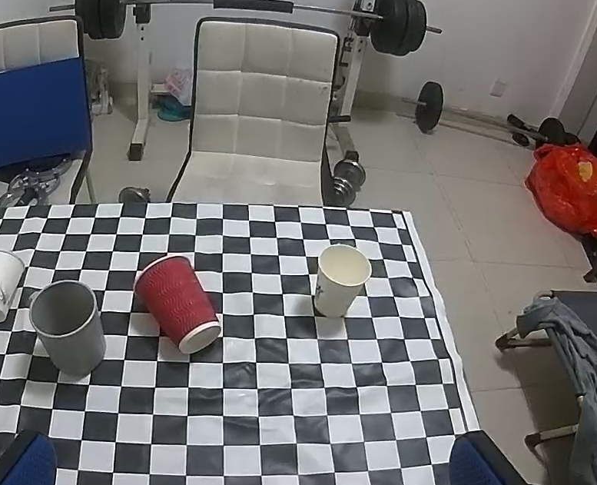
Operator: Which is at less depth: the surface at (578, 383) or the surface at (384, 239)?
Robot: The surface at (384, 239).
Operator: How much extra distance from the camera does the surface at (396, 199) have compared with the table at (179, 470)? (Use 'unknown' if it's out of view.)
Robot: About 5.5 ft.
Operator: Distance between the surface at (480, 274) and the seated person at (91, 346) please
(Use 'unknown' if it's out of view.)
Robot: unknown
